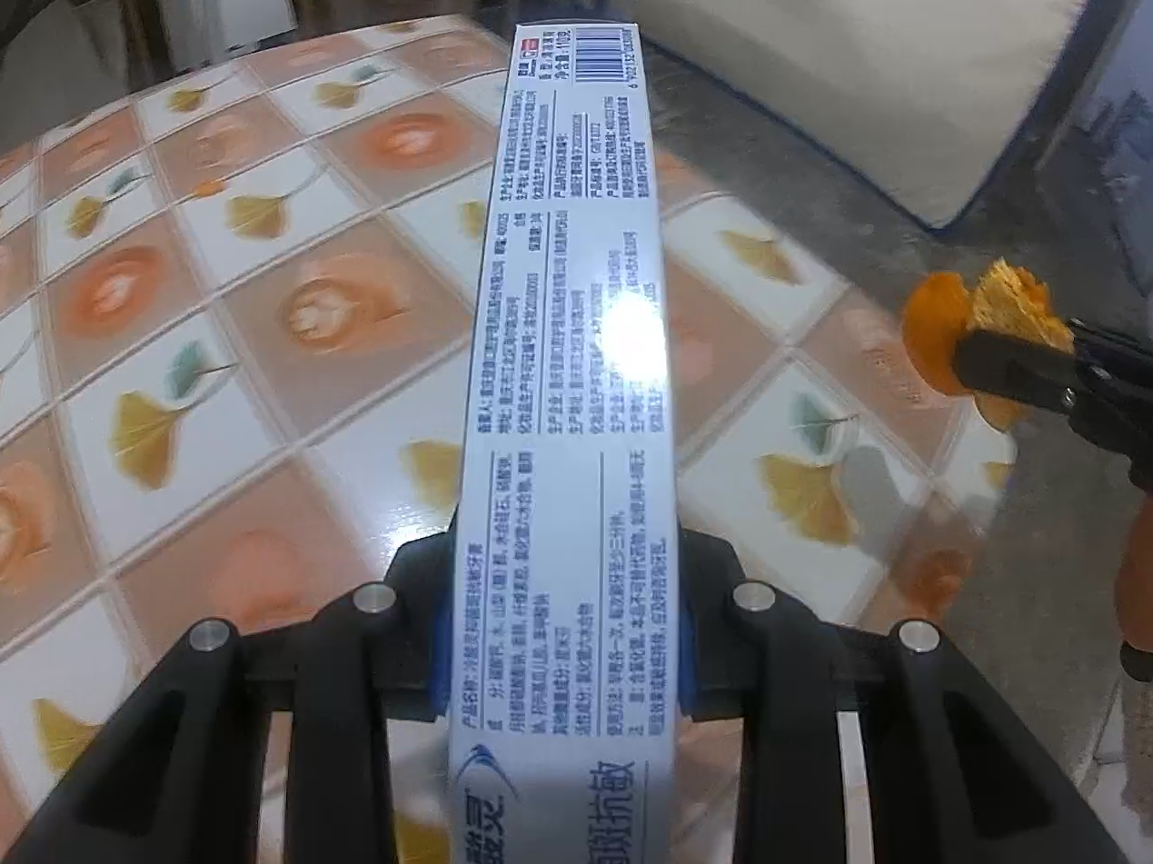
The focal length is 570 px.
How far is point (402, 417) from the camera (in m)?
0.219
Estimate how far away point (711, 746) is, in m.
0.158
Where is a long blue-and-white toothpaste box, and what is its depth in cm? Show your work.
Location: (566, 360)
Opposite edges: (461, 468), (675, 475)
Apparent span = sqrt((675 - 461)**2 + (475 - 468)**2) = 214 px
True span ~ 3.4 cm
Depth = focal length * true span / apparent span = 570 * 3.4 / 214 = 9.1 cm
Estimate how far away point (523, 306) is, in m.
0.100
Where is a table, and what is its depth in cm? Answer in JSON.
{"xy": [112, 342], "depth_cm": 21.6}
